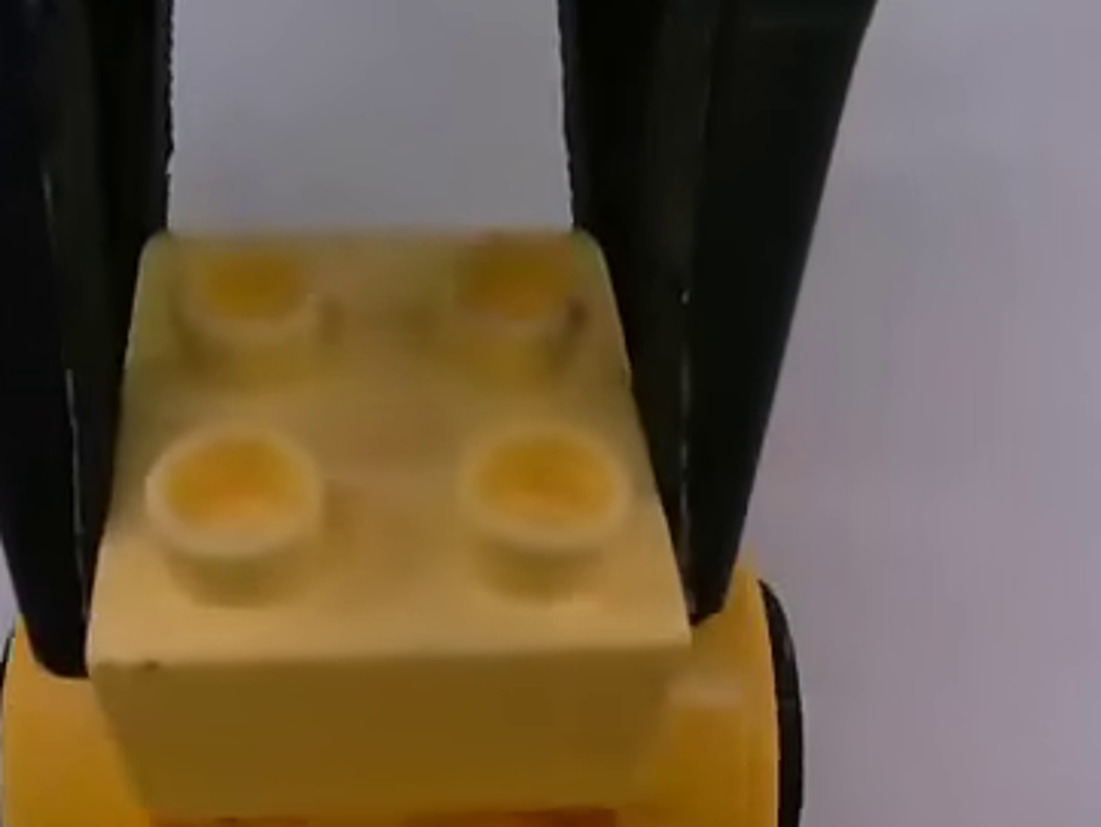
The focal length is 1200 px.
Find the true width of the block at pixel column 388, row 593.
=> Around 3.2cm.
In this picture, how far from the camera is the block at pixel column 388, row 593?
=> Around 6.5cm.
